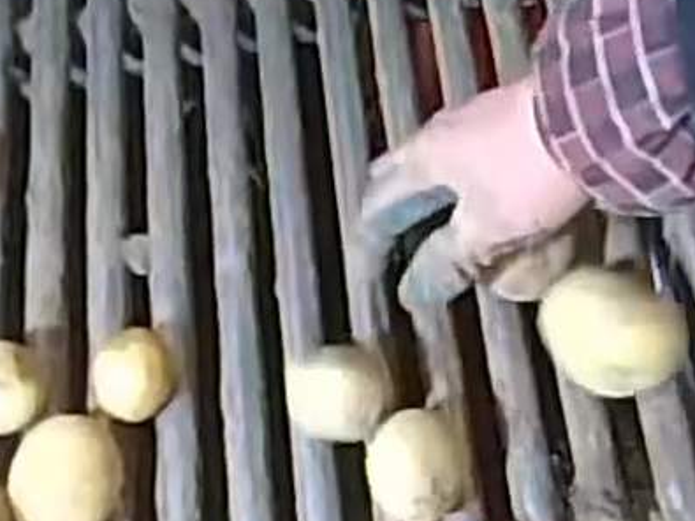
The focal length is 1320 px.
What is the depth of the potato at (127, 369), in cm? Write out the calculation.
Opposite edges: (132, 327), (132, 424)
True size ~ 4.4 cm
Size in the image = 424 - 327 = 97 px
Distance from the camera = focal length * true size / size in the image = 1320 * 4.4 / 97 = 59.9 cm
